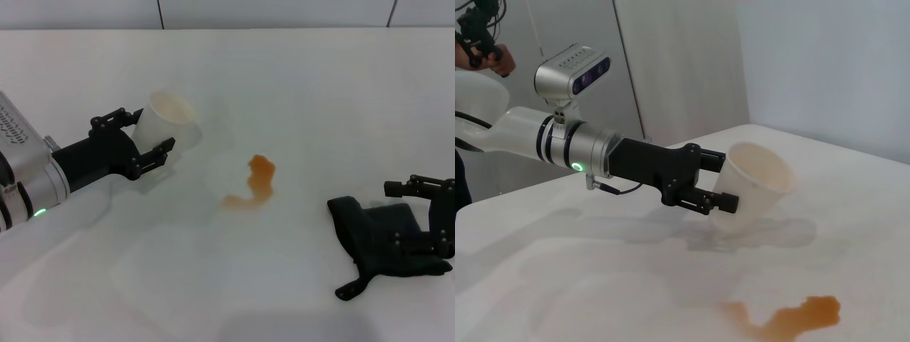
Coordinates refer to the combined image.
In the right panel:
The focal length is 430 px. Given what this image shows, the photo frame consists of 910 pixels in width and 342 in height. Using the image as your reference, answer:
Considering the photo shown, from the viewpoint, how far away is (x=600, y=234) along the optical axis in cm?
53.9

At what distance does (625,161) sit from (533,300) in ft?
0.537

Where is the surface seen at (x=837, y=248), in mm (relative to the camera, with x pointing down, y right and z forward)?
(75, 147, 425)

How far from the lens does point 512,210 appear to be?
660 mm

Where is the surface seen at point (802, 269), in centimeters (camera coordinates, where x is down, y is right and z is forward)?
(9.0, 10.7, 40.2)

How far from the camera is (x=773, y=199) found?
425 millimetres

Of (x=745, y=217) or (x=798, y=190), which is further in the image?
(x=798, y=190)

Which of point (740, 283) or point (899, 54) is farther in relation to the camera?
point (899, 54)

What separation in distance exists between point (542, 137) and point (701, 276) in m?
0.209

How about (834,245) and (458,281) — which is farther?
(458,281)

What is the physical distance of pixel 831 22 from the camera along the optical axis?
63.2 cm

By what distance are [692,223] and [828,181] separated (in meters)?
0.194

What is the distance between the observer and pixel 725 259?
43.9 centimetres

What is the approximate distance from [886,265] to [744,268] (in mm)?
126

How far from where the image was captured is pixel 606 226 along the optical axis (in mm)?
559

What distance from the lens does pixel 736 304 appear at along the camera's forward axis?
1.216 feet

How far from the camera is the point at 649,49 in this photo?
149.7cm
